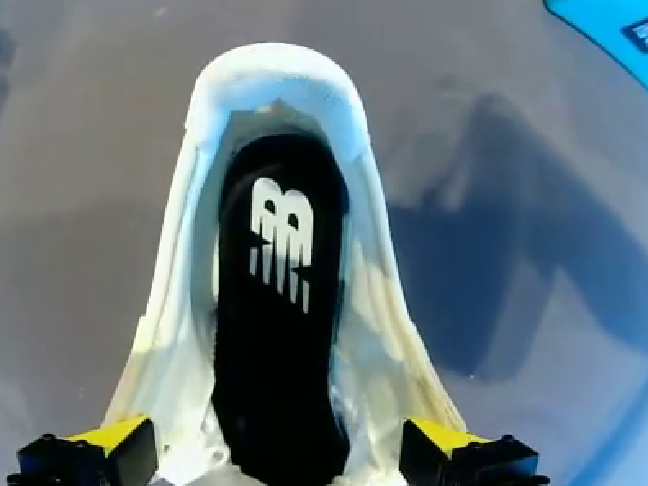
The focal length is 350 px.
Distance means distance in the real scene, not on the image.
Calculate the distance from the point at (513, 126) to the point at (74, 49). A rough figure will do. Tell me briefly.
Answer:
roughly 31 centimeters
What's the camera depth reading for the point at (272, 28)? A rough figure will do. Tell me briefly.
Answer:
19 centimeters or so.
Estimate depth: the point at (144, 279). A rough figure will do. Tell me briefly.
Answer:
About 18 centimeters.
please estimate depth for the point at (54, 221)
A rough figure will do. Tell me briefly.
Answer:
17 centimeters or so.
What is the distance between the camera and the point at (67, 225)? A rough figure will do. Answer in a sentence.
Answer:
It's roughly 17 centimeters from the lens.
